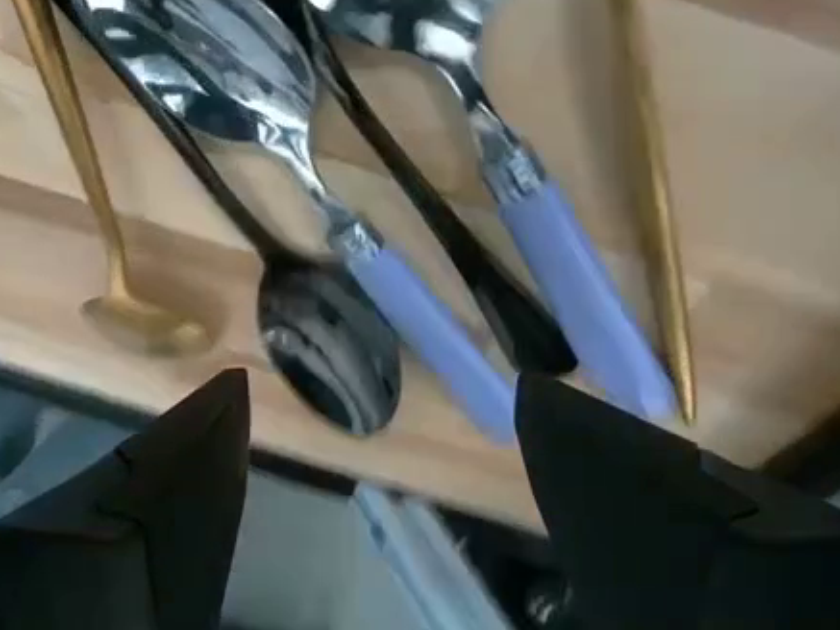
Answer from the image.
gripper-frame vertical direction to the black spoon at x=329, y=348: down
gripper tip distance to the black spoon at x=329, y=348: 6.9 centimetres
